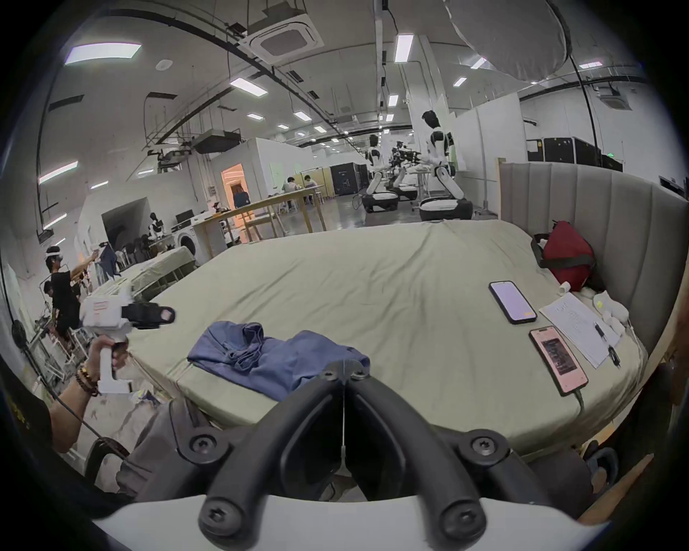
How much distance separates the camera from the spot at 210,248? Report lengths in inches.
Roughly 97.9 in.
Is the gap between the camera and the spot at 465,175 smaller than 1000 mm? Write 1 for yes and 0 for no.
0
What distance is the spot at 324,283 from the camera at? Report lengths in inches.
I'd estimate 25.8 in.
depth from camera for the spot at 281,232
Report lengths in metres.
Roughly 3.647 m from the viewpoint.
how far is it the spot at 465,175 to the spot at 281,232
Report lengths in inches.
I get 143.8 in.
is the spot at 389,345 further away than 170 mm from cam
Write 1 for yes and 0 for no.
1
